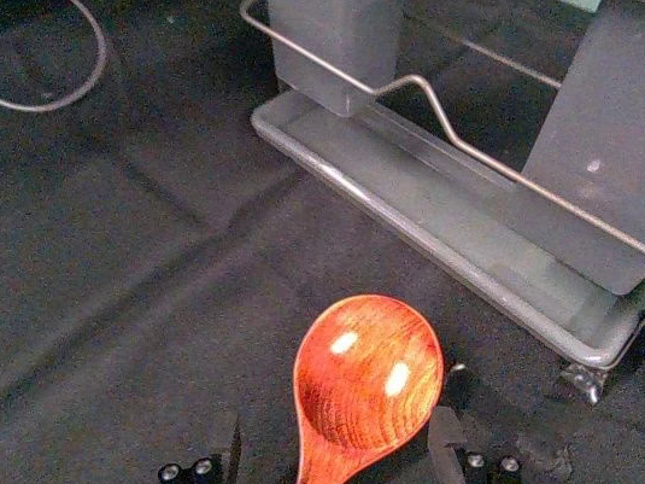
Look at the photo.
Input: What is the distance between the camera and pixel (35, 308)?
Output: 236 millimetres.
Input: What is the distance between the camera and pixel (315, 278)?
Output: 245 millimetres.
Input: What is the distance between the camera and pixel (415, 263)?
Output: 250 millimetres.
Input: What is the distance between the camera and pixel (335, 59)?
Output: 227 millimetres.
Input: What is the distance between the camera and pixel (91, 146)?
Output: 299 millimetres.
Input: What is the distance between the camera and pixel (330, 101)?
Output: 253 millimetres.
